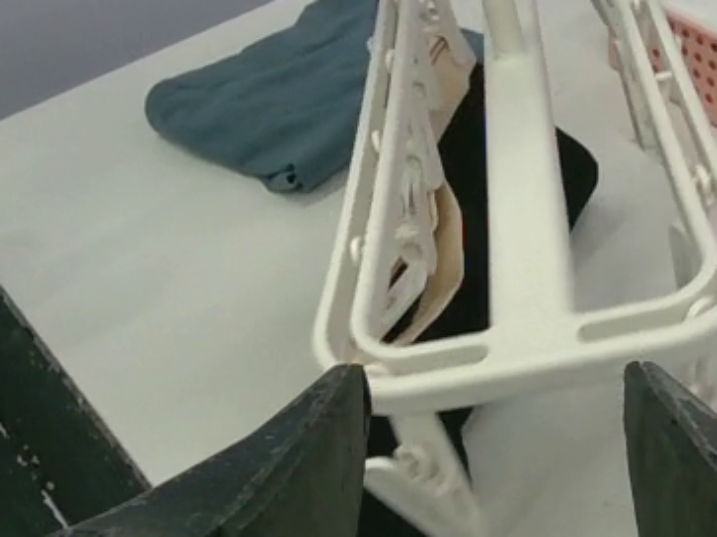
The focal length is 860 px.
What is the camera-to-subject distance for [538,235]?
25.7 cm

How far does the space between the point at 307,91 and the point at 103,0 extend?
0.291 meters

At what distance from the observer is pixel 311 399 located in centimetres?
12.6

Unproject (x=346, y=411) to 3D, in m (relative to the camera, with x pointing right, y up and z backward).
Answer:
(-0.001, -0.021, -0.126)

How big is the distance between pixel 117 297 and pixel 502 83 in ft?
1.260

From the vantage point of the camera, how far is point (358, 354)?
9.79 inches

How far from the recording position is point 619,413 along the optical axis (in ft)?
1.586

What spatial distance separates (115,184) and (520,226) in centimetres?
52.0

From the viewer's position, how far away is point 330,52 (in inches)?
30.06

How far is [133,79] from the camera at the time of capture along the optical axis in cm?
83.3

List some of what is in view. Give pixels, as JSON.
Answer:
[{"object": "hanger", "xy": [532, 141]}]

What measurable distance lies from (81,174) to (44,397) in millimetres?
226

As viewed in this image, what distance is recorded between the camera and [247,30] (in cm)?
86.8

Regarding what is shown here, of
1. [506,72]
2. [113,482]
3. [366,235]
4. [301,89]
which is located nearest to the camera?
[366,235]

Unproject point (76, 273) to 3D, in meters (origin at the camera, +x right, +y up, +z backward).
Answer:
(-0.197, -0.004, -0.651)

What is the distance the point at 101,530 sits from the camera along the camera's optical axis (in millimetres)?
84

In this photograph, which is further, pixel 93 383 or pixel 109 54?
pixel 109 54

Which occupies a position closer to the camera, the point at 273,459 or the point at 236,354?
the point at 273,459
